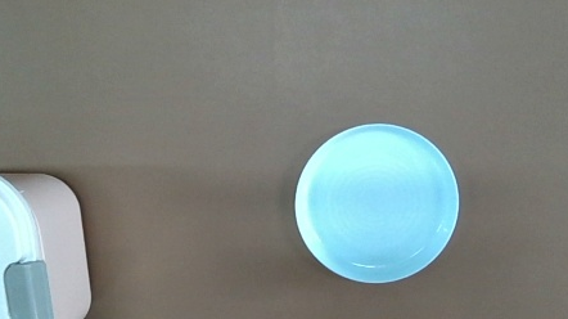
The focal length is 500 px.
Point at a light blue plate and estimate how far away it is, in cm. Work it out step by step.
Location: (377, 191)
Opposite edges: (319, 260), (434, 146)
Apparent size = √((434 − 319)² + (260 − 146)²) = 162 px
True size ≈ 18.3 cm
Depth = focal length × true size ÷ apparent size = 500 × 18.3 ÷ 162 = 56.5 cm
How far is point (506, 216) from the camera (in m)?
0.57
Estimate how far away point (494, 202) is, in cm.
57.2
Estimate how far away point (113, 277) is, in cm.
61.9
